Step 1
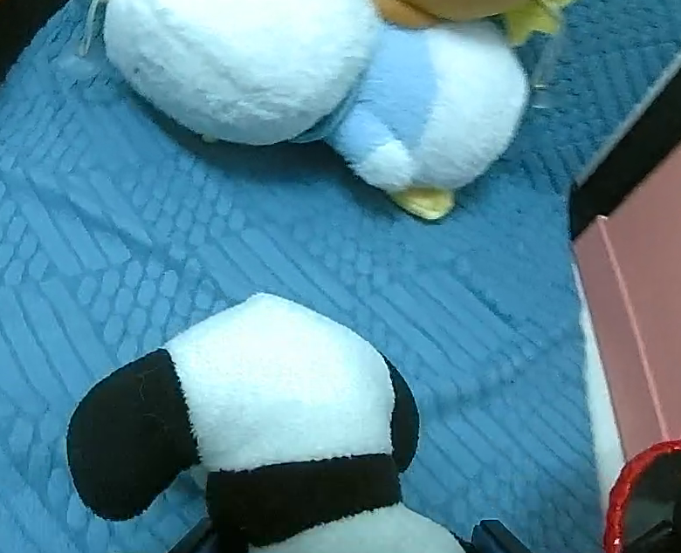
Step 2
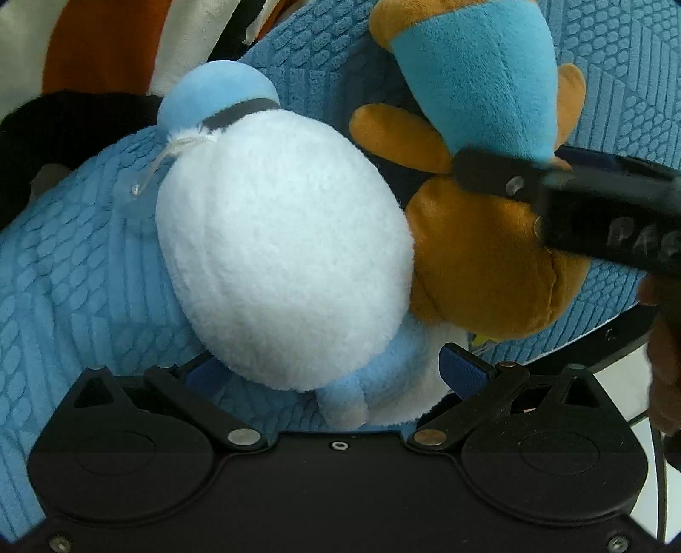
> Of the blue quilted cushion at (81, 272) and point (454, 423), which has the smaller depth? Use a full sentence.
Looking at the blue quilted cushion at (81, 272) and point (454, 423), what sits nearer the lens is point (454, 423).
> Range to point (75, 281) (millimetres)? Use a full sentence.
Point (75, 281) sits 114 mm from the camera.
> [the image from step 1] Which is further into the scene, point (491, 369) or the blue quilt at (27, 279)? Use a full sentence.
Given point (491, 369) and the blue quilt at (27, 279), the farther one from the lens is point (491, 369).
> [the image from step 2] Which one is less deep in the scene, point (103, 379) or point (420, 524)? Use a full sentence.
From the camera's viewpoint, the closer of point (103, 379) and point (420, 524) is point (420, 524).
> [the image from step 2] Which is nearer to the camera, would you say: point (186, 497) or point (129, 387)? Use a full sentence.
Between point (186, 497) and point (129, 387), the lens is nearest to point (186, 497).
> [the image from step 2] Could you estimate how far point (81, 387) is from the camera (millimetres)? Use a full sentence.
Point (81, 387) sits 64 mm from the camera.
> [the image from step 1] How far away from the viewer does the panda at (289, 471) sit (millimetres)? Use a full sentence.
Seen from the camera, the panda at (289, 471) lies at a depth of 128 mm.
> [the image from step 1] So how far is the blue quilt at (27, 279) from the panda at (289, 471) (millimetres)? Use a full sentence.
The segment joining the blue quilt at (27, 279) and the panda at (289, 471) has a length of 188 mm.
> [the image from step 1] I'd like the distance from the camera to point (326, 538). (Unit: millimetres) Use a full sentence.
The z-distance from the camera to point (326, 538) is 120 mm.
